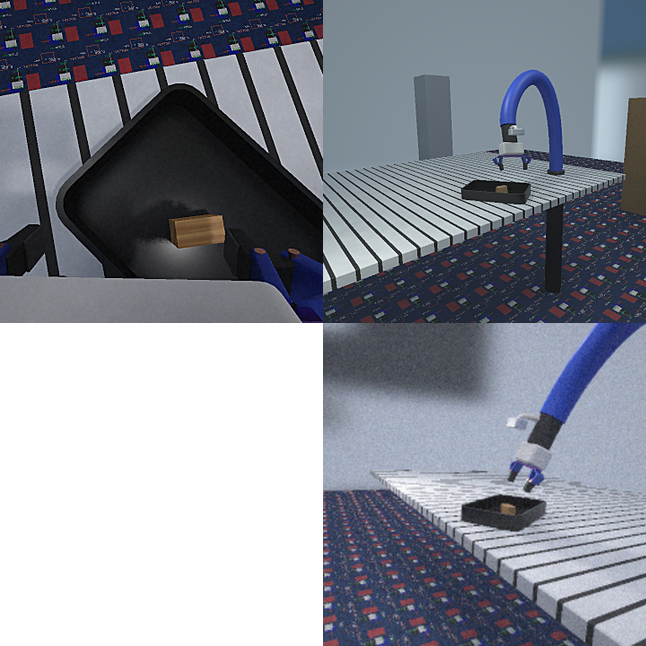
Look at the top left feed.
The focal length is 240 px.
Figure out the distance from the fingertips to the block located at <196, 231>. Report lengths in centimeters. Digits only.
8.3

